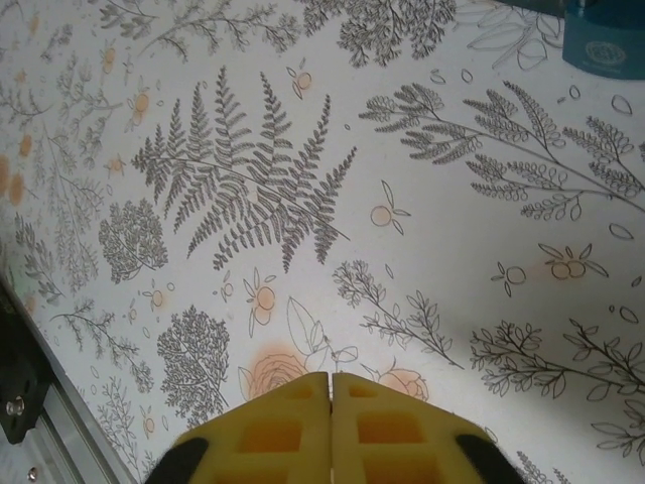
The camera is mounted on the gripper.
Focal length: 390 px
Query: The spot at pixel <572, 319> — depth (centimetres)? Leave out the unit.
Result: 12
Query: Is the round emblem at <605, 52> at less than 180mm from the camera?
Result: Yes
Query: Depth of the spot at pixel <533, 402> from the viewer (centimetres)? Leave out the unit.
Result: 12
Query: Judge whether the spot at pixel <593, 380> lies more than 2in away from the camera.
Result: Yes
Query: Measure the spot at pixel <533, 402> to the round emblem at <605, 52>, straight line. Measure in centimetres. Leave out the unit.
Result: 10
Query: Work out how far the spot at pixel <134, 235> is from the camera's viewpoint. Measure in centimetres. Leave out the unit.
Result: 24
